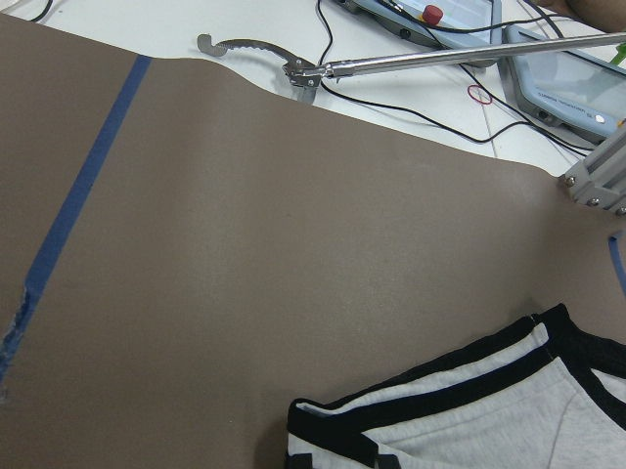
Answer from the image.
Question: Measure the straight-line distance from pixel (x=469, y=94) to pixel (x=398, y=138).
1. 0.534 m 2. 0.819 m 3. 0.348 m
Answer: 3. 0.348 m

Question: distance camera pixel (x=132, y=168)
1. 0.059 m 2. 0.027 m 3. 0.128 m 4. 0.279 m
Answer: 4. 0.279 m

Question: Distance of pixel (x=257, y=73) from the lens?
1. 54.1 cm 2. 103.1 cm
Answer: 1. 54.1 cm

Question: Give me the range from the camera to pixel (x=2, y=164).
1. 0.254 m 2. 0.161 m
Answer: 1. 0.254 m

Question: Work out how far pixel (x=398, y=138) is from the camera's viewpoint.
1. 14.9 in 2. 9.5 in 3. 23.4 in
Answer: 1. 14.9 in

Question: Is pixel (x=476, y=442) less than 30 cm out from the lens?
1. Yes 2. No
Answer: 1. Yes

